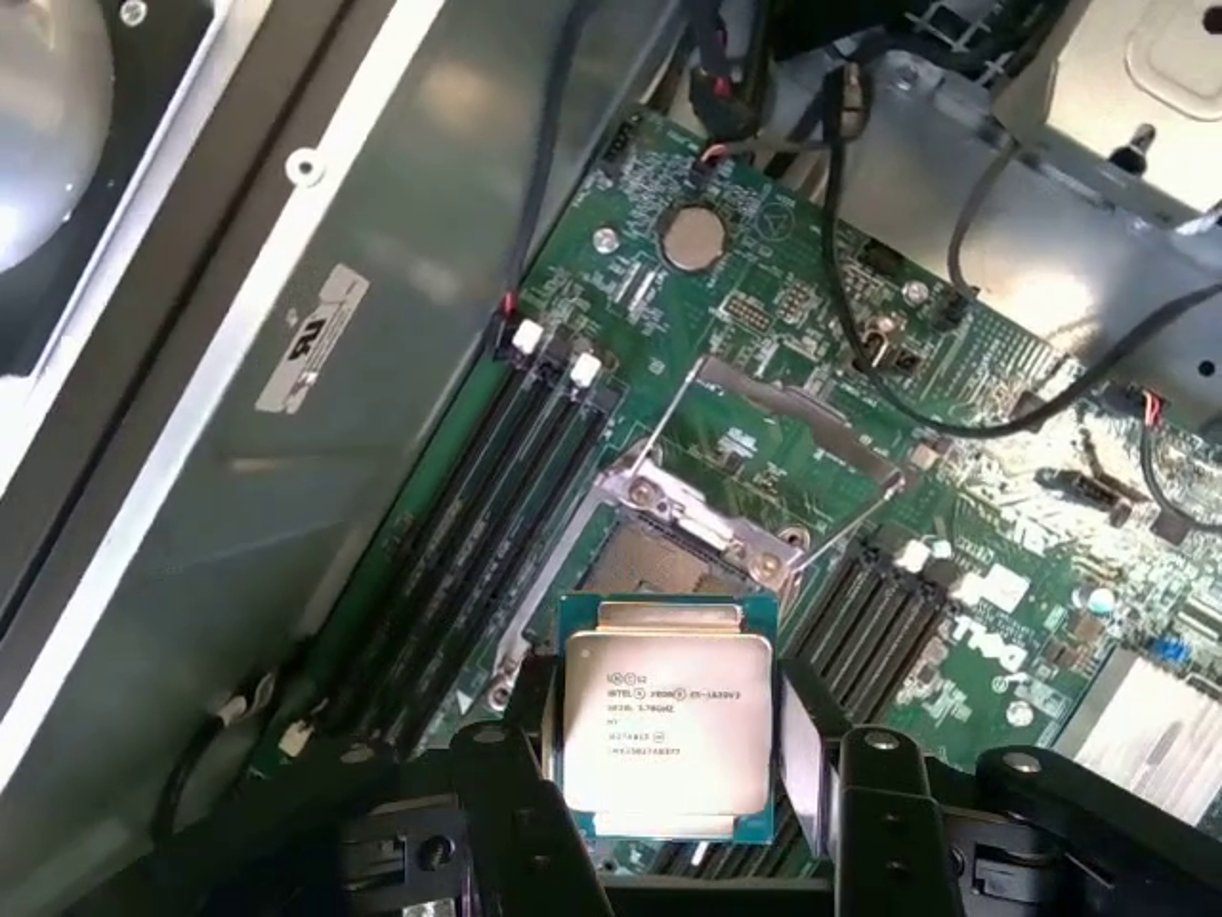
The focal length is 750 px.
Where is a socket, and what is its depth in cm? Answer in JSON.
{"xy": [659, 570], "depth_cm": 24.5}
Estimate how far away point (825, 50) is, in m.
0.256
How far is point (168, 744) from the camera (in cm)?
19.1
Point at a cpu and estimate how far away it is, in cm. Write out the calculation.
Position in the image: (669, 717)
Edge pixels: (662, 840), (667, 597)
Size in pixels = sqrt((667 - 662)^2 + (840 - 597)^2) = 243 px
Physical size ≈ 4.4 cm
Depth = focal length * physical size / size in pixels = 750 * 4.4 / 243 = 13.6 cm
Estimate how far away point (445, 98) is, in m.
0.135
